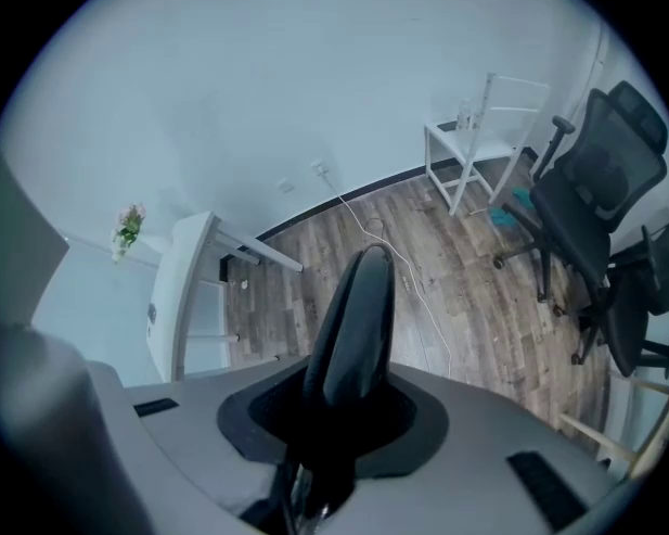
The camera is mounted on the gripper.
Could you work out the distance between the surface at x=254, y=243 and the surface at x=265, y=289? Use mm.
626 millimeters
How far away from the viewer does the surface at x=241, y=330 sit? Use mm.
1335 millimeters
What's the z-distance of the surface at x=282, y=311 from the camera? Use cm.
122.2 centimeters
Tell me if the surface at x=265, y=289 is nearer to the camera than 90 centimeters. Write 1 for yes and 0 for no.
0
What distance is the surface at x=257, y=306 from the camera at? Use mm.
1333 millimeters
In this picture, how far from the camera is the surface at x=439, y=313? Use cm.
83.6 centimeters
